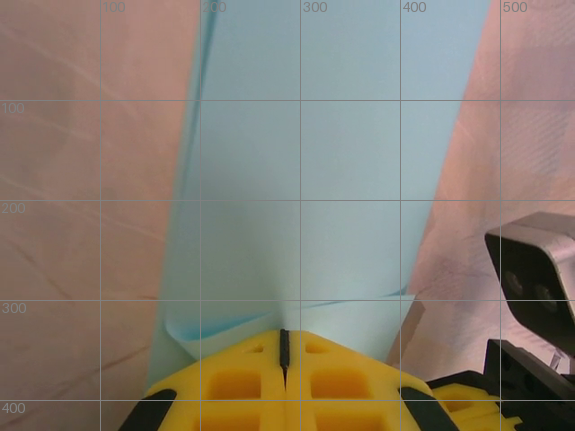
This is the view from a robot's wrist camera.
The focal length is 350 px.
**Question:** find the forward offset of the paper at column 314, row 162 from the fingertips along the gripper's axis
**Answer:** about 1.5 cm

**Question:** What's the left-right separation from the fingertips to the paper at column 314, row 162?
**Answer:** right 0.7 cm

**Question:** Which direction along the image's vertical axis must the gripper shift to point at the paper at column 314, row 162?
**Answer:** up

